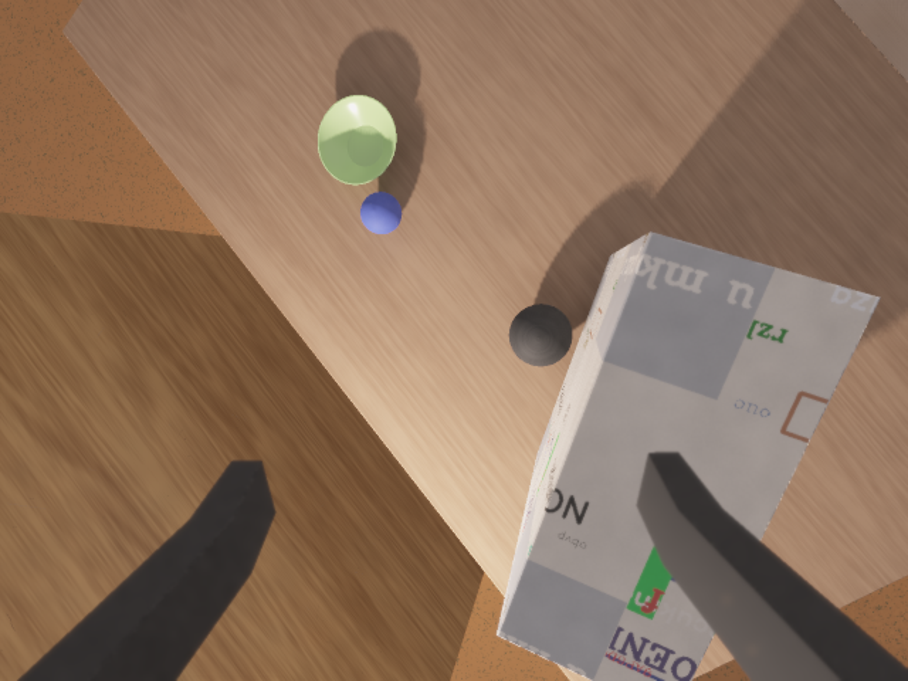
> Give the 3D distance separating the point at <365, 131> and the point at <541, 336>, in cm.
27.0 cm
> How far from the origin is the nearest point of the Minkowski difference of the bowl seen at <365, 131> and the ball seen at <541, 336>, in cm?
18.6 cm
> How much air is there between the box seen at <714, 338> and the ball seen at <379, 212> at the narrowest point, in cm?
19.8 cm
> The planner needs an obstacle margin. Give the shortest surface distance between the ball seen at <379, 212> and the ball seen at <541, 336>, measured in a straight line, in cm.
14.5 cm
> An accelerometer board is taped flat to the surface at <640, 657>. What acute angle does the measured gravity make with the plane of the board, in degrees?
90 degrees
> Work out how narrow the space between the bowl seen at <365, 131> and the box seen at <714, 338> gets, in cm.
22.1 cm
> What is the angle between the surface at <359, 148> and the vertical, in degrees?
90 degrees
